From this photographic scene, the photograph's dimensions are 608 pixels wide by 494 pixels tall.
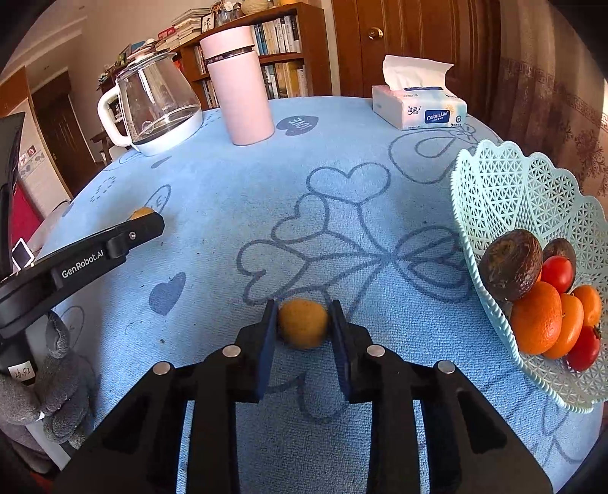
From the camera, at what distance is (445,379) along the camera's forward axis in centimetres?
5.8

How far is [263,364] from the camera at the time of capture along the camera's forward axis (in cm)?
7.8

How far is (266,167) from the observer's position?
23.1cm

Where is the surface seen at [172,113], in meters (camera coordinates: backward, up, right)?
(-0.307, 0.235, -0.223)

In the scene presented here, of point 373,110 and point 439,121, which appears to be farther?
point 373,110

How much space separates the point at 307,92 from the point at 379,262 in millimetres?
1065

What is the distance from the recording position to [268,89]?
1017mm

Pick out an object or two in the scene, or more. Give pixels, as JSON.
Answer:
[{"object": "pale green lattice fruit basket", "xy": [505, 189]}]

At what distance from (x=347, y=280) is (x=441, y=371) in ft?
0.271

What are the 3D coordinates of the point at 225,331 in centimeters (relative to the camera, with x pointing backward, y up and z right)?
(-12.8, -4.9, -4.5)

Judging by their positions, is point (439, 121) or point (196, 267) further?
point (439, 121)

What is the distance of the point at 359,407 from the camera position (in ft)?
0.303

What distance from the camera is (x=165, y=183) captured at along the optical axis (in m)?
0.248

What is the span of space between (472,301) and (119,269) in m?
0.285

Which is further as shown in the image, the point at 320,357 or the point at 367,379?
the point at 320,357

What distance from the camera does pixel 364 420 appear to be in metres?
0.088

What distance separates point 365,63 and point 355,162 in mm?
1067

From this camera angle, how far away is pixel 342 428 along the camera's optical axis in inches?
3.41
